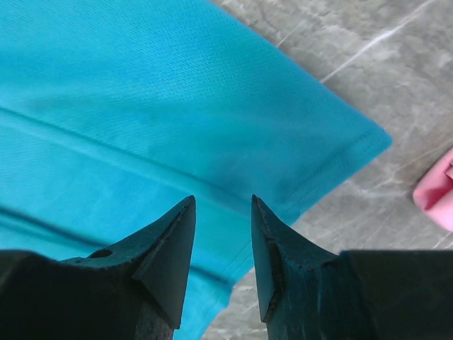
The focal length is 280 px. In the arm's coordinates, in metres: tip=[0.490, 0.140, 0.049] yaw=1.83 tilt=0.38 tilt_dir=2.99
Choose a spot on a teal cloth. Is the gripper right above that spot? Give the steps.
Teal cloth: at (140, 105)
Spot straight below the gripper: (216, 172)
Offset right in the image: about -0.040 m
Offset up in the image: about 0.046 m
Image right, in the arm's axes = (cos(yaw), sin(yaw)) = (cos(1.83), sin(1.83)) = (-0.256, 0.967)
Image up, in the arm's axes = (-sin(yaw), cos(yaw)) = (-0.967, -0.256)
Move = offset right * image right + offset up * image up = -0.040 * (-0.256, 0.967) + 0.046 * (-0.967, -0.256) = (-0.034, -0.050) m
Goal = tip + move = (0.490, 0.140) + (-0.034, -0.050) = (0.456, 0.090) m
Length of the move = sqrt((-0.034)^2 + (-0.050)^2) = 0.060 m
Lined up (within 0.02 m)? 0.060 >= 0.02, so no
